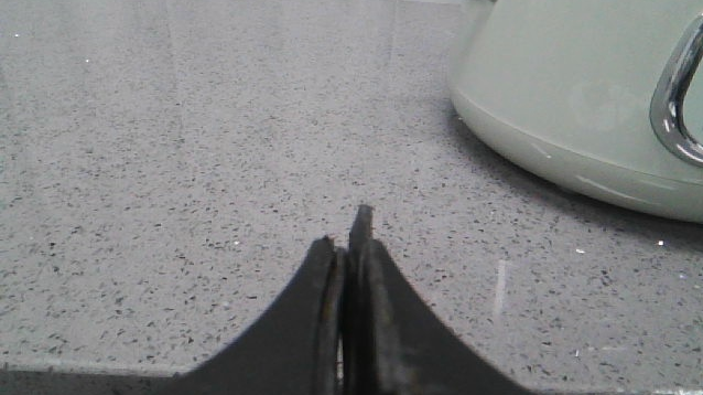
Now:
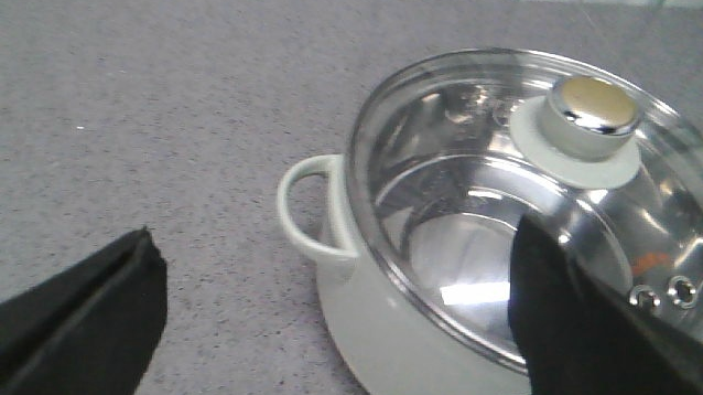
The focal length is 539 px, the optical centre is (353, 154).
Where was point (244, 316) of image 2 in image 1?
[371, 133]
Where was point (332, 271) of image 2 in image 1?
[477, 20]
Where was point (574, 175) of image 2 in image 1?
out of view
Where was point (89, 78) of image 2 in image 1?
[221, 23]
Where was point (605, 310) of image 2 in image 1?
on the gripper
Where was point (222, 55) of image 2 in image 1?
[336, 21]
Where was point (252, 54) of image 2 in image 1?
[364, 22]
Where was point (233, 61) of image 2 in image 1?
[346, 24]
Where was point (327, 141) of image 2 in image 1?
[441, 61]
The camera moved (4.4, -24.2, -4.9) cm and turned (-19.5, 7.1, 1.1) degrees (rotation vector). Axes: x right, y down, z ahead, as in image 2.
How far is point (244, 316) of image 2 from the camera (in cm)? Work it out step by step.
Same point in image 1: (371, 133)
Lens distortion: small
With the camera's turn undone = (371, 133) rotated by (19.5, -7.1, -1.1) degrees = (300, -61)
Disparity in y = -61 − 316 = -377 px
Pixels from centre = -61 − 154 = -215 px
Depth = (focal length × move down − pixels from centre × move ahead) / disparity = (539 × (-24.2) − (-215) × (-4.9)) / (-377) = (-13043.8 − 1053.5) / (-377) = -14097.3 / (-377) = 37.4 cm
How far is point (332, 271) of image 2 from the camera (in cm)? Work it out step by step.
Same point in image 1: (477, 20)
Lens distortion: small
With the camera's turn undone = (477, 20) rotated by (19.5, -7.1, -1.1) degrees = (417, -199)
Disparity in y = -199 − 271 = -470 px
Pixels from centre = -199 − 154 = -353 px
Depth = (focal length × move down − pixels from centre × move ahead) / disparity = (539 × (-24.2) − (-353) × (-4.9)) / (-470) = (-13043.8 − 1729.7) / (-470) = -14773.5 / (-470) = 31.4 cm
